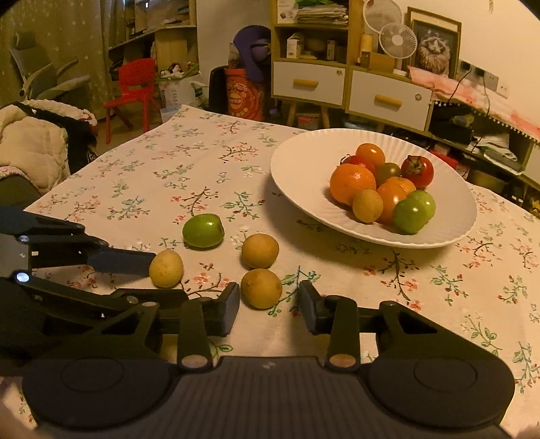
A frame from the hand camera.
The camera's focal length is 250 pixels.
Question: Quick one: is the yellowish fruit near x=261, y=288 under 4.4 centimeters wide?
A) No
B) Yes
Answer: B) Yes

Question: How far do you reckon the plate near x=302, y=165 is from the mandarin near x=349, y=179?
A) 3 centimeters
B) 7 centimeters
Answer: B) 7 centimeters

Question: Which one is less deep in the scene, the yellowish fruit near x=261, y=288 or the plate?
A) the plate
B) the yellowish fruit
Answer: B) the yellowish fruit

